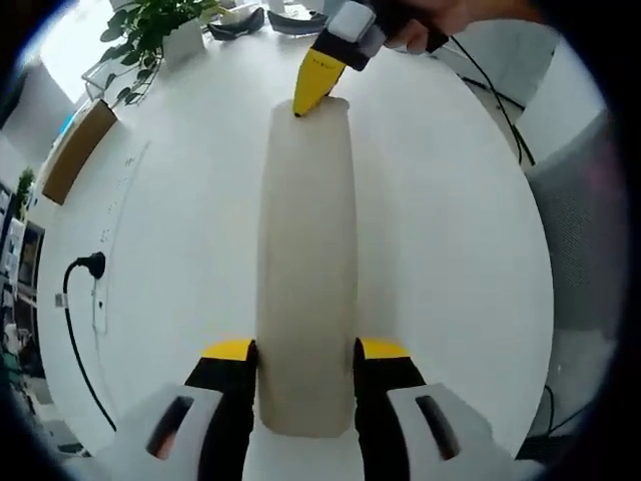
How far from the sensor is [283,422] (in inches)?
3.25

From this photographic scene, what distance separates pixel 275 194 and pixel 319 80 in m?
0.09

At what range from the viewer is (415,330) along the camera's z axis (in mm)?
140

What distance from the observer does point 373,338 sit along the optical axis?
0.14m

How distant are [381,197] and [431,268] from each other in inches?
2.89

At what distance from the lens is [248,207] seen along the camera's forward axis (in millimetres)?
181

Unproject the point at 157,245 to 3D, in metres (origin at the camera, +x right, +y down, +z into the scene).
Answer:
(-0.163, 0.003, 0.179)

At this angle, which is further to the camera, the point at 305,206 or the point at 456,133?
the point at 456,133

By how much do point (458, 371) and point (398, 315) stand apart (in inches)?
3.32

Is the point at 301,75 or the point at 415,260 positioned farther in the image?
the point at 415,260

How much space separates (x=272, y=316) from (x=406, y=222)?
0.428ft

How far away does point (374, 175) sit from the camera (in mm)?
182

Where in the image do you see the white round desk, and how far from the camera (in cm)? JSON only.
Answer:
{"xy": [450, 220], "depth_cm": 16.4}

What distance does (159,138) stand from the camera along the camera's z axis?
0.24 metres

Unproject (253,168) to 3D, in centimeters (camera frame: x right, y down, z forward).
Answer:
(-5.9, -7.2, 19.5)

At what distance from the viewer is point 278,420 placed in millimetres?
83

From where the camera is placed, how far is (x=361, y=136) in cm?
19.9

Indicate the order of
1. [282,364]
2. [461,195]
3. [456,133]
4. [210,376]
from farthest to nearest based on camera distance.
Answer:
[456,133] > [461,195] > [282,364] > [210,376]
